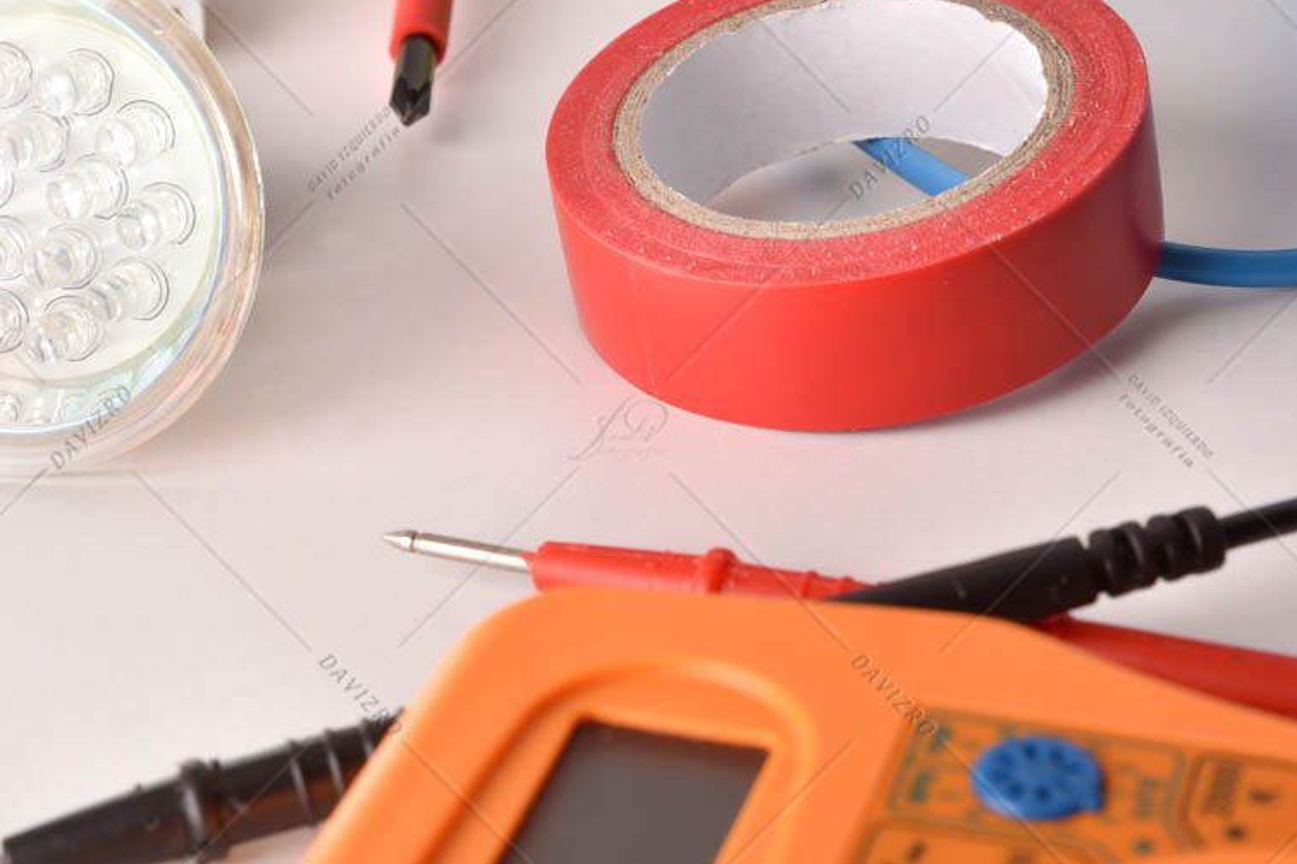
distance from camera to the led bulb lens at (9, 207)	31.1 cm.
